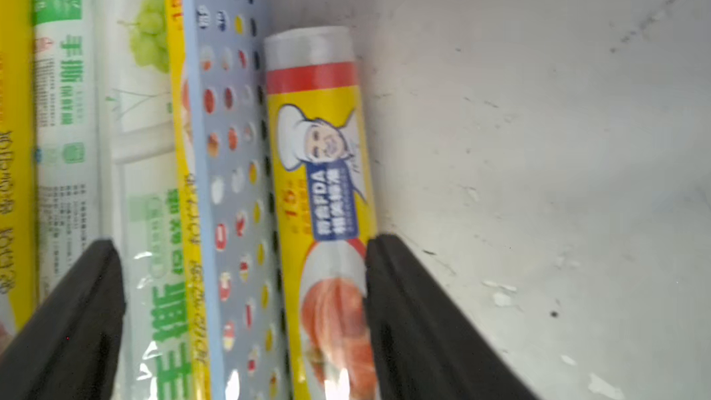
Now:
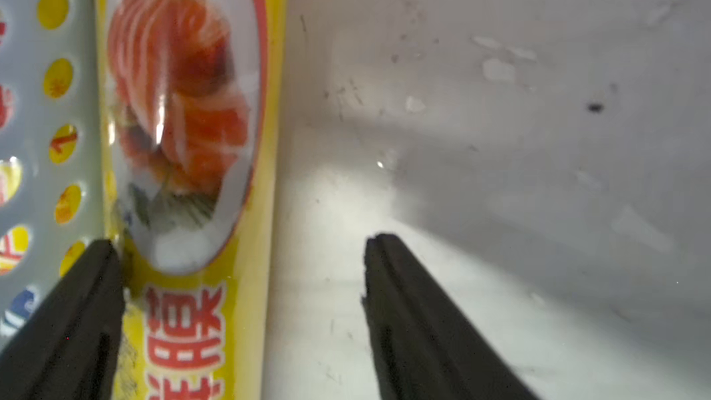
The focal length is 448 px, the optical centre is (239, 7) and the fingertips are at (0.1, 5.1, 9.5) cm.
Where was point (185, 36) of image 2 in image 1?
[346, 304]
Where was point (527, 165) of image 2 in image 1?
[535, 356]
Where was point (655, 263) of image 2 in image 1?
out of view
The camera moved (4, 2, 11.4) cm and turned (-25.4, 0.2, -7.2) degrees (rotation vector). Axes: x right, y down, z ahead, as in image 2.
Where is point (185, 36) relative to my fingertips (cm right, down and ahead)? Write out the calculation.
Same point in image 1: (346, 304)
Lens distortion: small, but non-square pixels can throw off triangulation
Estimated depth ≈ 8.0 cm
Right of the camera = (x - centre x) · depth / focal length = (185 - 239) · 8.0 / 448 = -1.0 cm
Down from the camera = (y - centre y) · depth / focal length = (36 - 7) · 8.0 / 448 = 0.5 cm
Offset = (right, down, depth) - fingertips = (-1.0, 0.5, 8.0) - (0.1, 5.1, 9.5) = (-1.1, -4.6, -1.5) cm
If I closed now, would that point be between the fingertips? no
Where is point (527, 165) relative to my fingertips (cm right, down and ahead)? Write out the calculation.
Same point in image 1: (535, 356)
Lens distortion: small, but non-square pixels can throw off triangulation
Estimated depth ≈ 9.1 cm
Right of the camera ≈ 5.9 cm
Down from the camera ≈ 3.0 cm
Offset = (right, down, depth) - fingertips = (5.9, 3.0, 9.1) - (0.1, 5.1, 9.5) = (5.8, -2.1, -0.4) cm
If I closed now, would that point be between the fingertips? no
